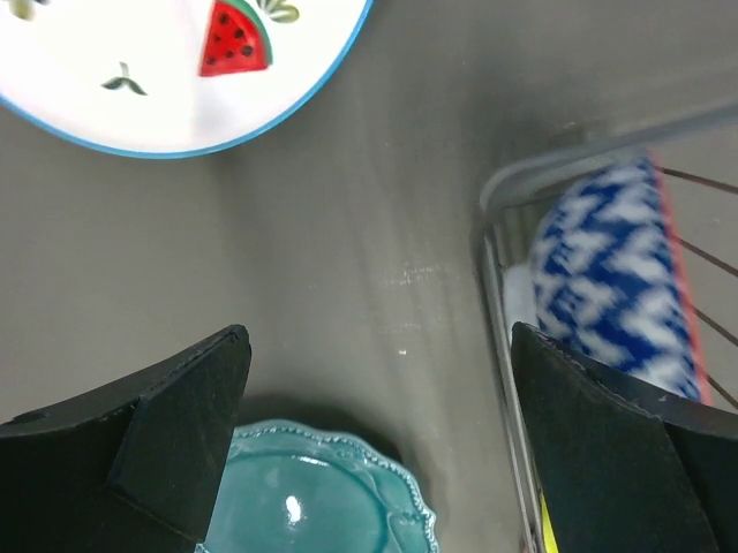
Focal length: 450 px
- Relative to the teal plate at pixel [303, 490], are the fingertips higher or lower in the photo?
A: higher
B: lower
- A
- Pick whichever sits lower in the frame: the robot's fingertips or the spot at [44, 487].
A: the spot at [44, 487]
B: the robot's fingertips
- A
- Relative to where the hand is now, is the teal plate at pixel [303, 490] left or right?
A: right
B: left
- B
